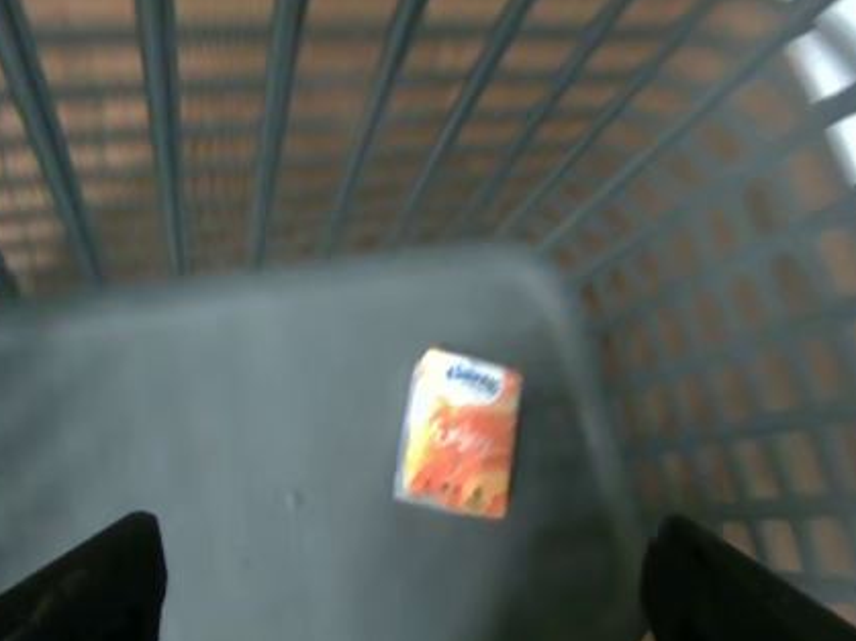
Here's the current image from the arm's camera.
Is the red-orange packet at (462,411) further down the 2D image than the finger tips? No.
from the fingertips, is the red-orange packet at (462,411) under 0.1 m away No.
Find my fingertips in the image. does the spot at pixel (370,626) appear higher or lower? Lower.
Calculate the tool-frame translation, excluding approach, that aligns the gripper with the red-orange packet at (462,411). Right: 0.031 m / down: 0.119 m.
